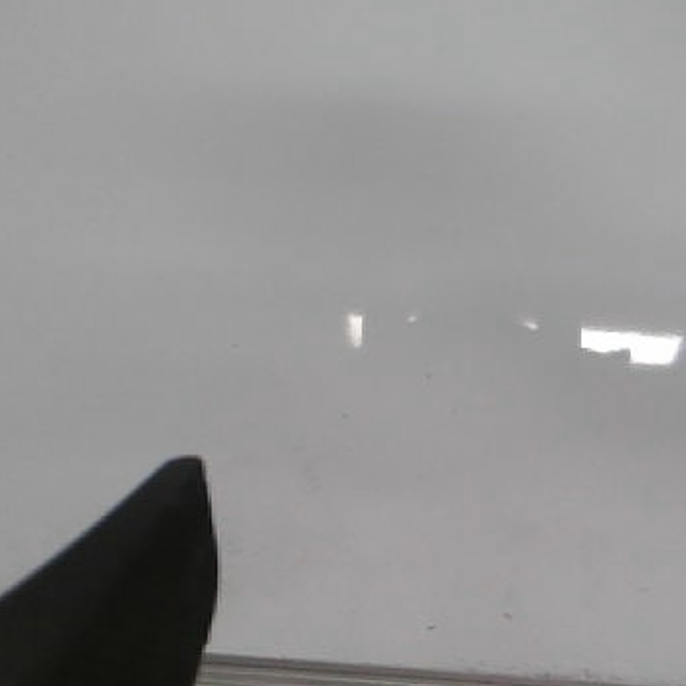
(1) What's the left-right separation from the fingertips to the whiteboard at (392, 171), in cm?
Solution: left: 2.2
(2) fingertips to the whiteboard at (392, 171), forward component along the gripper's pointing direction only, in cm? Number only.
Solution: 17.6
